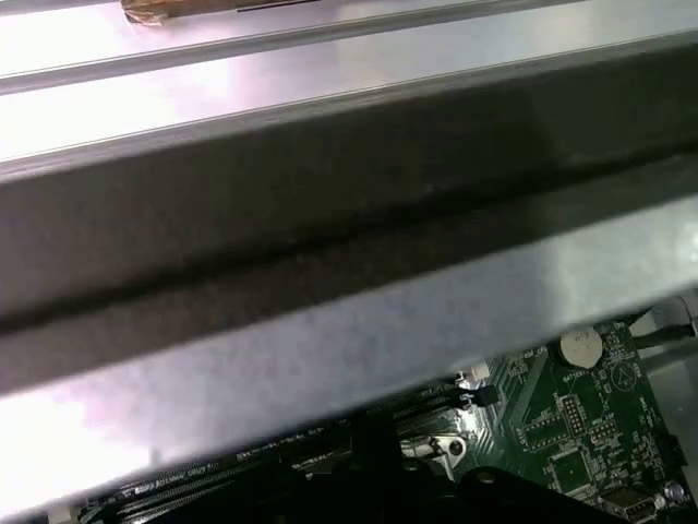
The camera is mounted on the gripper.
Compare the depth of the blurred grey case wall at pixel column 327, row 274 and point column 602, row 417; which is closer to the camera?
The blurred grey case wall at pixel column 327, row 274

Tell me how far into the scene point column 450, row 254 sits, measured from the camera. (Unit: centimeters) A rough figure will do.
Approx. 3 cm

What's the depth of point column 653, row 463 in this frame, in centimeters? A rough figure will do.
Approx. 19 cm

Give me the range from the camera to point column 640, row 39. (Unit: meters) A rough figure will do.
Approx. 0.25 m

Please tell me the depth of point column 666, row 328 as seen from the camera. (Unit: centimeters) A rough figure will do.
Approx. 22 cm

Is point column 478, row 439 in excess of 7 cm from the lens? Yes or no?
Yes

